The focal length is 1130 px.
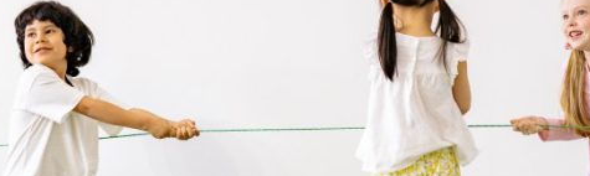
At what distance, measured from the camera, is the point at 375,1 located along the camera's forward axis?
404 cm

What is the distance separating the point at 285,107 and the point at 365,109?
0.29 metres

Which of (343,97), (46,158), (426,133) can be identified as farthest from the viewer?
(343,97)

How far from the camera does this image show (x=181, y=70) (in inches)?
165

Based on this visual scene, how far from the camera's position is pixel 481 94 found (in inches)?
156

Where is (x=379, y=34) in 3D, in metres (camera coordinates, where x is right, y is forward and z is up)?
(0.22, 2.91, 0.14)

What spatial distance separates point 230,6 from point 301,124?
50cm

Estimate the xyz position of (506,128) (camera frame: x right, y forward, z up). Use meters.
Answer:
(0.75, 3.98, -0.14)

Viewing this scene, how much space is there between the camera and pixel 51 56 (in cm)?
351

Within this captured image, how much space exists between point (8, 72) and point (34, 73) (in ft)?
3.21

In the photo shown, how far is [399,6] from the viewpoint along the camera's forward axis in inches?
116

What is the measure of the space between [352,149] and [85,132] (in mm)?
1001

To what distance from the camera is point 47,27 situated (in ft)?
11.6

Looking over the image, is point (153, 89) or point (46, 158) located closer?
point (46, 158)

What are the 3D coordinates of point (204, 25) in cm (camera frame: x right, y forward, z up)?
(-33, 417, 23)

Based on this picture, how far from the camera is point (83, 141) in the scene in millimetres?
3514

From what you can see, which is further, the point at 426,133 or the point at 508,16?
the point at 508,16

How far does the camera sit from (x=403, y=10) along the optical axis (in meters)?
2.95

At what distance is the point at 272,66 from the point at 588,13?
134 cm

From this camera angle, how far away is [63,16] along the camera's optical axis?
359 centimetres

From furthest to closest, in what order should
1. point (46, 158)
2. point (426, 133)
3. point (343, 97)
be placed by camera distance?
point (343, 97)
point (46, 158)
point (426, 133)

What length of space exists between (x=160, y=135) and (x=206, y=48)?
31.3 inches

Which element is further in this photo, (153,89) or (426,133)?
(153,89)
